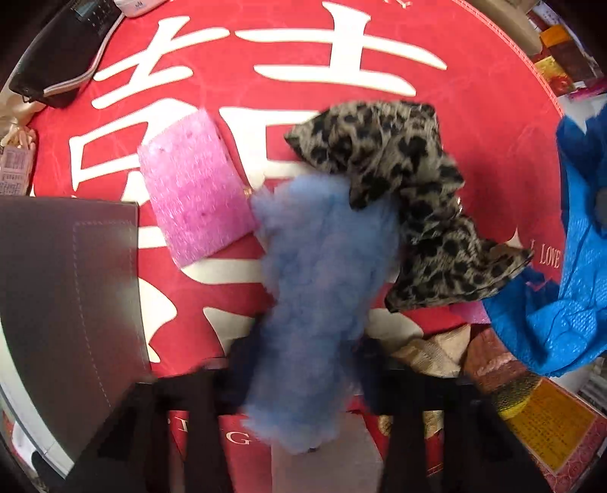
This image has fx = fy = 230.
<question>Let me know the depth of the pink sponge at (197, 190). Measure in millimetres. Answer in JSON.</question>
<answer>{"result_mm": 94}</answer>
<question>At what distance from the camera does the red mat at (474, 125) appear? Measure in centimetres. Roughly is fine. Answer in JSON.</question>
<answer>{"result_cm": 12}</answer>
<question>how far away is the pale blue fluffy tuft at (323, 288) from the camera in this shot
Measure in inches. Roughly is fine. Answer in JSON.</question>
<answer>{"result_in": 4}</answer>
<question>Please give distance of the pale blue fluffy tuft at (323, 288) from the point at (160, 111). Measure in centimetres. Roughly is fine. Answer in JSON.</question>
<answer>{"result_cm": 14}</answer>
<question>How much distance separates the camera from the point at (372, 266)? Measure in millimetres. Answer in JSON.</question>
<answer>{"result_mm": 96}</answer>
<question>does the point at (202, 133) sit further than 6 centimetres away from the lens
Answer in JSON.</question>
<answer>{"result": true}</answer>
